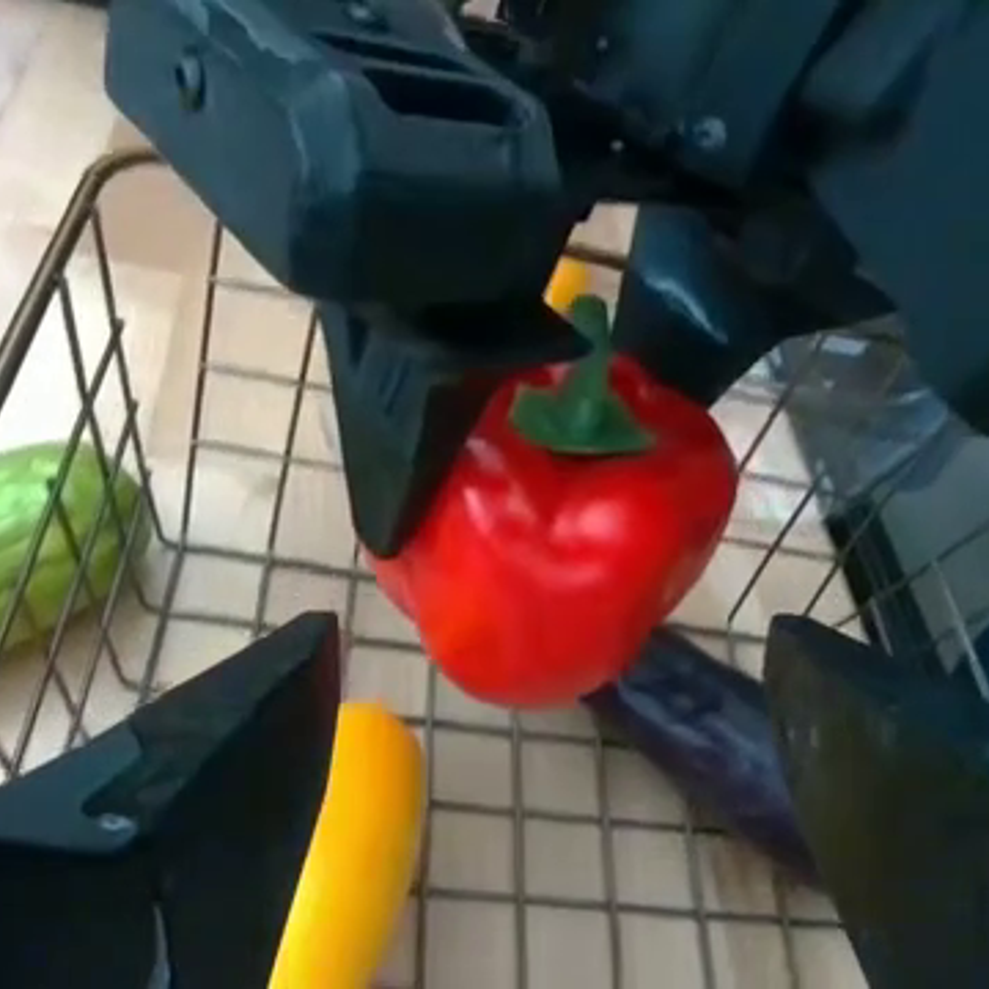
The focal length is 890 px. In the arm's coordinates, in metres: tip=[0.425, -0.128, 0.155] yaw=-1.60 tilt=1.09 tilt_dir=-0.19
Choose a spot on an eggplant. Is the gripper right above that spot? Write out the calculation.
Eggplant: at (696, 748)
Going straight down, the gripper lands at: (399, 884)
Error right in the picture ~ 0.100 m
Error up in the picture ~ 0.065 m
Picture right, in the arm's axes = (cos(yaw), sin(yaw)) = (cos(-1.60), sin(-1.60)) = (-0.029, -1.000)
Picture up, in the arm's axes = (-sin(yaw), cos(yaw)) = (1.000, -0.029)
Move = error right * picture right + error up * picture up = 0.100 * (-0.029, -1.000) + 0.065 * (1.000, -0.029) = (0.062, -0.102) m
Target = tip + move = (0.425, -0.128) + (0.062, -0.102) = (0.487, -0.230) m
Distance to move = sqrt(0.062**2 + (-0.102)**2) = 0.119 m
Lined up (within 0.02 m)? 0.119 >= 0.02, so no
